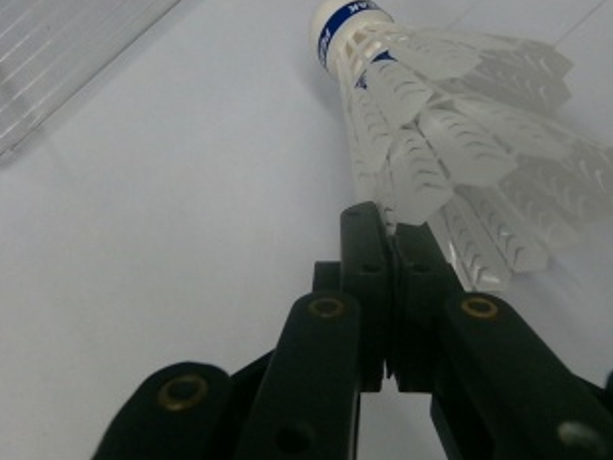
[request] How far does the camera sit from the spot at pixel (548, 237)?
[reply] Around 10.4 centimetres.
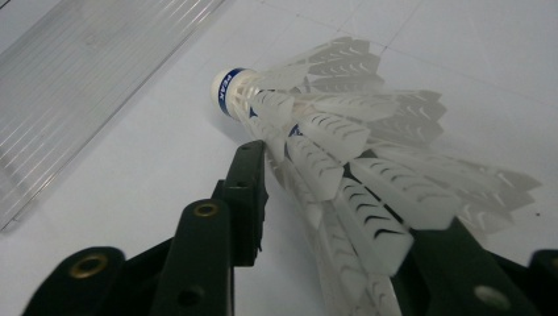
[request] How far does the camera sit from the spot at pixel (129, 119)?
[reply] Around 17.7 centimetres.
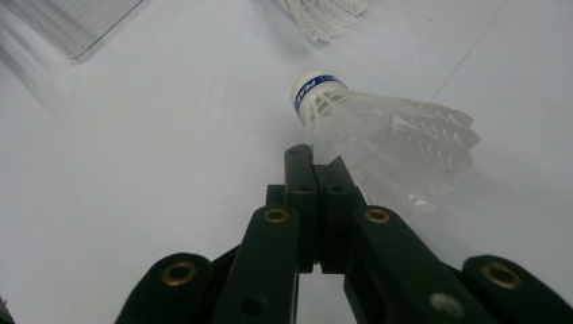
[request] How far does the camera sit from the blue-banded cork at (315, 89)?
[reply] Around 12.7 centimetres.
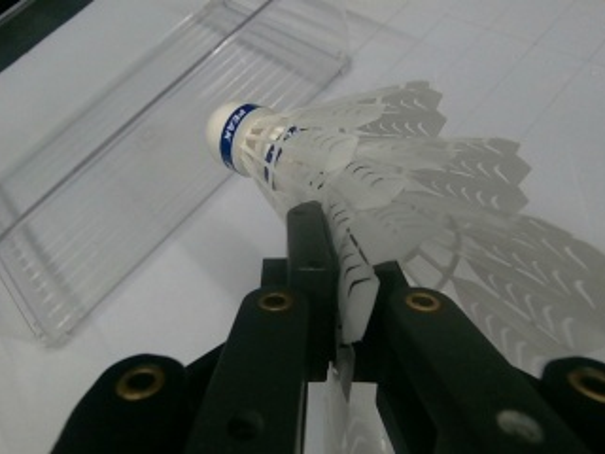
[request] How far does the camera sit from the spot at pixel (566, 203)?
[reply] Around 19.7 centimetres.
